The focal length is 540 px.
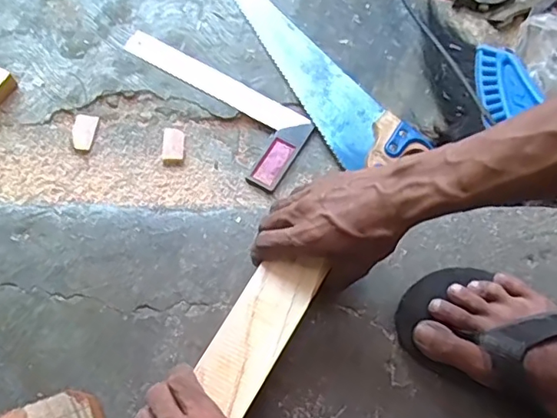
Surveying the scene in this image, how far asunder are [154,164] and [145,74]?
0.14m

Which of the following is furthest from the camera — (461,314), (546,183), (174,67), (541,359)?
(174,67)

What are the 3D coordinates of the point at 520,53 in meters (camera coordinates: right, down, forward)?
(0.349, -0.224, 0.792)

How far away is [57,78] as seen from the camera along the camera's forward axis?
0.76 metres

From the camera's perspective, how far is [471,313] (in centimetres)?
51.9

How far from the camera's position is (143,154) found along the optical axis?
28.43 inches

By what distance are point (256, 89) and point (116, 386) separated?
0.45 metres

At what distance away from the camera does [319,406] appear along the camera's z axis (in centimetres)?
50.6

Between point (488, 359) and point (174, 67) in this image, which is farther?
point (174, 67)

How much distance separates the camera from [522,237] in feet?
1.91

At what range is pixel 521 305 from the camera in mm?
518

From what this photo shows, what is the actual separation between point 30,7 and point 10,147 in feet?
0.76

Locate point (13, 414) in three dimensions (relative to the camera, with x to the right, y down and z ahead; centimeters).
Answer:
(-22.1, 17.1, 44.3)

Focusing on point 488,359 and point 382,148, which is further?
point 382,148

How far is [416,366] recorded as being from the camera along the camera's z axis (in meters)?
0.52

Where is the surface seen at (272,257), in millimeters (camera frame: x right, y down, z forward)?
(-6, 43, 484)

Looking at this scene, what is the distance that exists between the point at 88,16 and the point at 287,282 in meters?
0.55

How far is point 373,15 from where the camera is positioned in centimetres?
83.5

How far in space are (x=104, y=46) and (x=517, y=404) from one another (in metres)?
0.69

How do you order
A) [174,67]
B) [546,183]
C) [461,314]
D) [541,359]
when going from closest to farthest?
[546,183] < [541,359] < [461,314] < [174,67]

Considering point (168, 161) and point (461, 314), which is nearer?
point (461, 314)

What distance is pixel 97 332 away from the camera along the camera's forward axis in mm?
512

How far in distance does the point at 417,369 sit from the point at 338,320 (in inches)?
3.40
